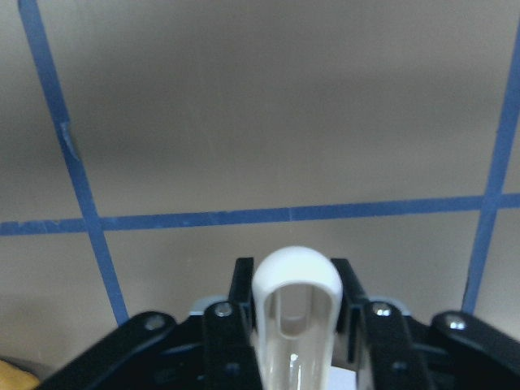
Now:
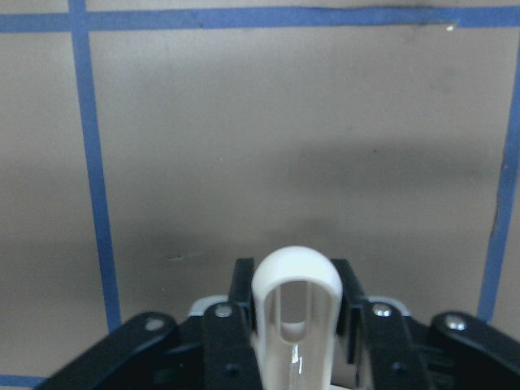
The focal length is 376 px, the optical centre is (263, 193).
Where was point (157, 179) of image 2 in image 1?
out of view
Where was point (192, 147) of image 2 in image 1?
out of view
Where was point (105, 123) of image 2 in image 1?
out of view
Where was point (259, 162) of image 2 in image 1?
out of view
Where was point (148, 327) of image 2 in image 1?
on the gripper
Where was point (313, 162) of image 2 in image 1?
out of view
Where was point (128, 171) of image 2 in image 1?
out of view
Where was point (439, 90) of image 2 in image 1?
out of view
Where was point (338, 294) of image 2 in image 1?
moved
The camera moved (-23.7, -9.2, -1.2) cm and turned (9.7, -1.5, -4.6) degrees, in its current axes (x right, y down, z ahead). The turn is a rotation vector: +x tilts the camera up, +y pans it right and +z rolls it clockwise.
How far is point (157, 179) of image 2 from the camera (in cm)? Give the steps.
In image 1: out of view, so can't triangulate
Estimated depth ≈ 22.5 cm
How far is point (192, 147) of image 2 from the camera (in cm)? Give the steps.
In image 1: out of view, so can't triangulate
Estimated depth ≈ 22.0 cm
